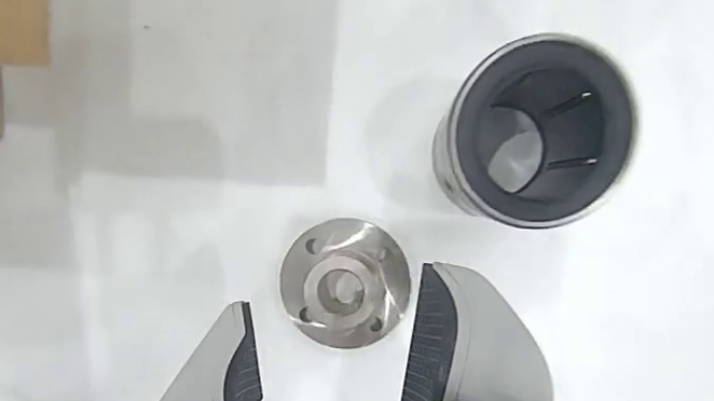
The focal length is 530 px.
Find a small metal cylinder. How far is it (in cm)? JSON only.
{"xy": [535, 140], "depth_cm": 20.7}
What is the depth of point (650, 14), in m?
0.20
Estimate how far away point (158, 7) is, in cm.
21.7
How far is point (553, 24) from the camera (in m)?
0.20
